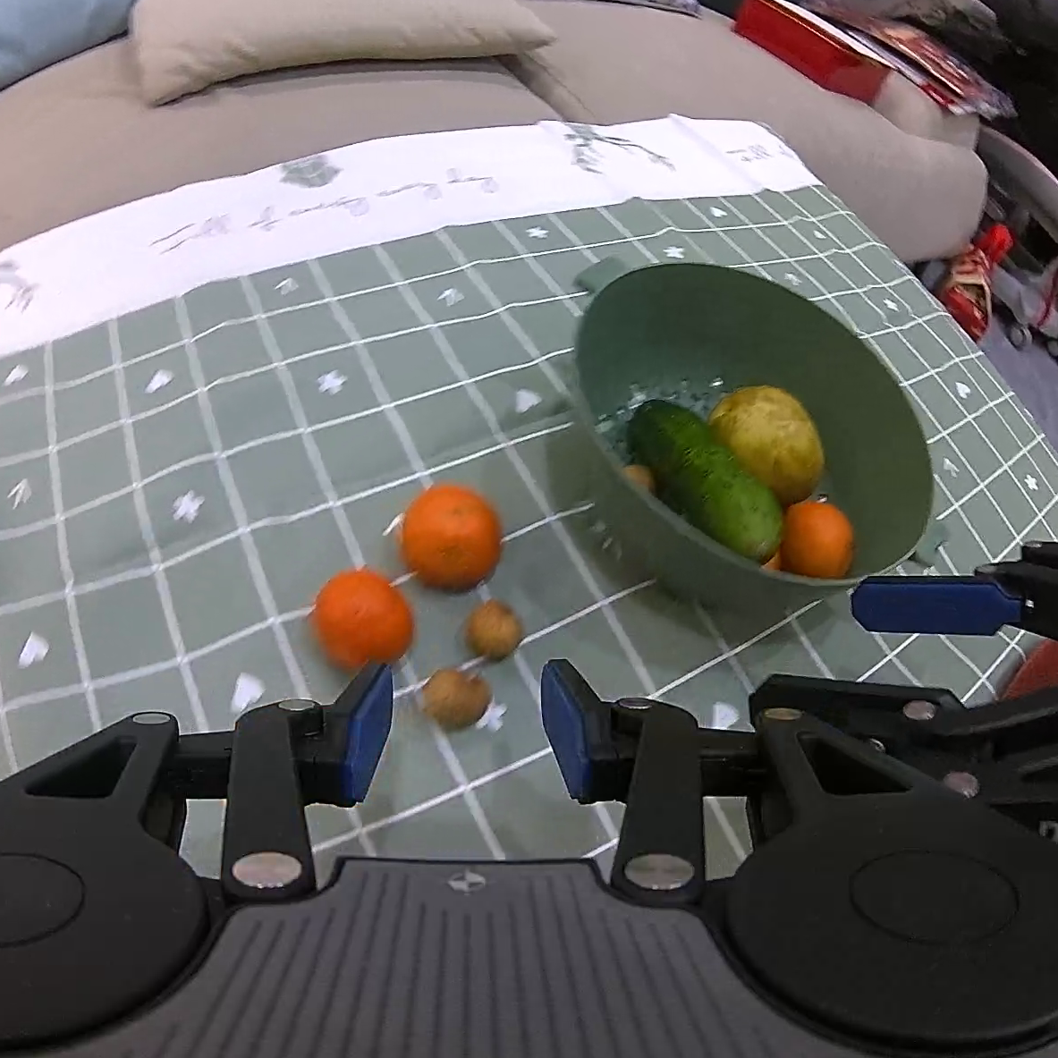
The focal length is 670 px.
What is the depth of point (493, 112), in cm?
57.6
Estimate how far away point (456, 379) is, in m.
0.372
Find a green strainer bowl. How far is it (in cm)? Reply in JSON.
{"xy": [688, 334], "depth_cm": 36.0}
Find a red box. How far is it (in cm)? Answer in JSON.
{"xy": [787, 31], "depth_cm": 77.6}
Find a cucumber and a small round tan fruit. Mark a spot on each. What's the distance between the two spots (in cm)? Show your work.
Cucumber: pixel (703, 483), depth ≈ 26.0 cm
Small round tan fruit: pixel (454, 697), depth ≈ 25.9 cm
Gap across the image ≈ 13.2 cm
Depth gap = 26.0 − 25.9 = 0.1 cm
Straight-line distance = √(gap across the image² + depth gap²) = √(13.2² + 0.1²) = 13.2 cm
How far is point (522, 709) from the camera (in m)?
0.280
